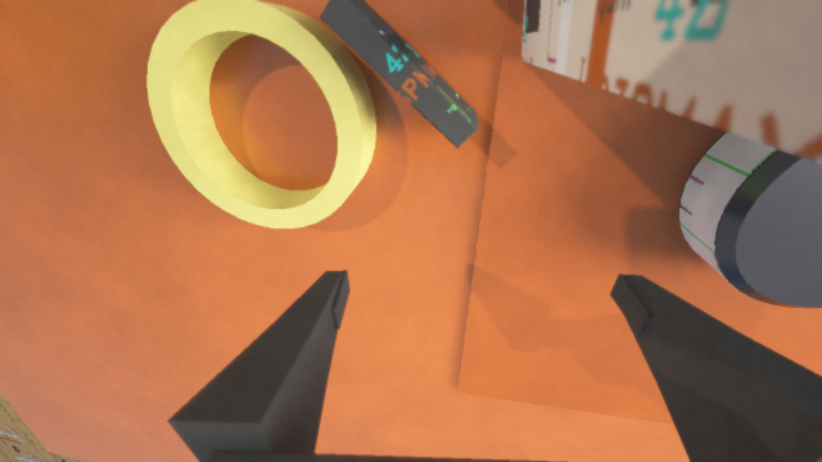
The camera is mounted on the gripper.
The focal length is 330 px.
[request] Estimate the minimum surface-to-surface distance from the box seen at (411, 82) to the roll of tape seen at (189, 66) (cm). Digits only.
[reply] 0.8
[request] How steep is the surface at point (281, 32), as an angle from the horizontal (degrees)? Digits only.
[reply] 0
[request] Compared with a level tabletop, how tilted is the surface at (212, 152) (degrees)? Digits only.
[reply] 90
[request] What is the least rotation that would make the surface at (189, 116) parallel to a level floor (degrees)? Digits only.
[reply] 90
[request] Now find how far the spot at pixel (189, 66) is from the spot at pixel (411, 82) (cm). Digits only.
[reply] 10.1
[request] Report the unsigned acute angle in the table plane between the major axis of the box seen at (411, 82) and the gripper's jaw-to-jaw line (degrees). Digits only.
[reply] 41
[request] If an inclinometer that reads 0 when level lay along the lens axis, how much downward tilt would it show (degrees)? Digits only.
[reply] 59
